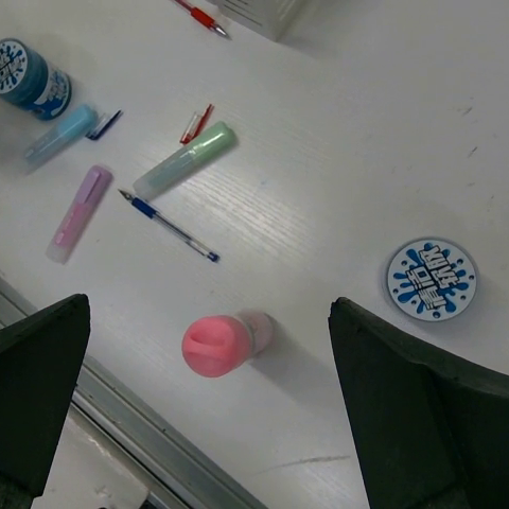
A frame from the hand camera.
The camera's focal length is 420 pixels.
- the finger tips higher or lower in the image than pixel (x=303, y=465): higher
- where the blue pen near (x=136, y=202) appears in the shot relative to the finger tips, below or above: above
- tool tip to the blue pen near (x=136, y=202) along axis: 24.6 cm
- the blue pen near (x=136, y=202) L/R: left
